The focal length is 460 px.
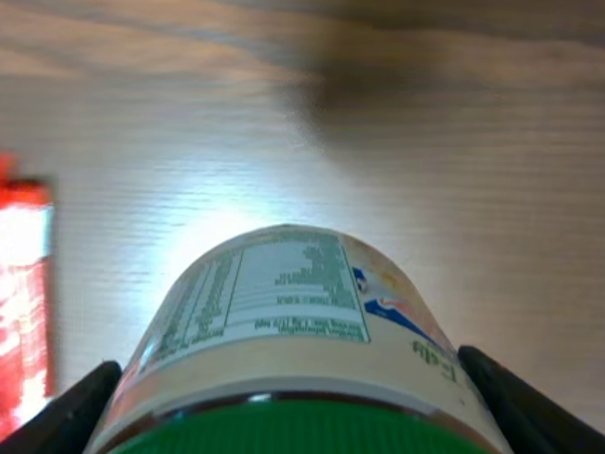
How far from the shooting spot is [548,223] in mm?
195

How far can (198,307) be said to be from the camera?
7.7 cm

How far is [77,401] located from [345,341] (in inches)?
1.70

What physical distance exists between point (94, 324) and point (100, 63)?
127 millimetres

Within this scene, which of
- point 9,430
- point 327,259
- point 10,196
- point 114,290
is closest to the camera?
point 327,259

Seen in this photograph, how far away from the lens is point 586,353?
0.22 metres

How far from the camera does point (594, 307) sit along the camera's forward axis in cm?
20.7

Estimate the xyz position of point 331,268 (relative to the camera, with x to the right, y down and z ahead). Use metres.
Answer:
(0.005, 0.008, 0.084)

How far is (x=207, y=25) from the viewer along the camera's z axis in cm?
17.3

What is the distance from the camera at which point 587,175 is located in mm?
187

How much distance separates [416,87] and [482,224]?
0.212ft

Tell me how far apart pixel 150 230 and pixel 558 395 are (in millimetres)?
210

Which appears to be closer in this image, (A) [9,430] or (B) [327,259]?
(B) [327,259]

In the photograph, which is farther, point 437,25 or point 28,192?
point 28,192

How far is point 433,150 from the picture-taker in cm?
18.6

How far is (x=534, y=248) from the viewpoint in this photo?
0.20 meters

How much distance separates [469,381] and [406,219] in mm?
127

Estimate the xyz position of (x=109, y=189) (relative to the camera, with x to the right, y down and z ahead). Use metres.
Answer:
(-0.087, -0.017, 0.199)

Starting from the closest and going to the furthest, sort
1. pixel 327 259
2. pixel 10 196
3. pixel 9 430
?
pixel 327 259 < pixel 10 196 < pixel 9 430

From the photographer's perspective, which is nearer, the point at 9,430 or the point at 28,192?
the point at 28,192

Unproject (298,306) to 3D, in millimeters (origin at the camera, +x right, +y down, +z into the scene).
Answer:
(-1, 12, 72)

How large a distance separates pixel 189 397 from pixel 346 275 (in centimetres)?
3.6

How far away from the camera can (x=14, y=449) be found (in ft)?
0.19
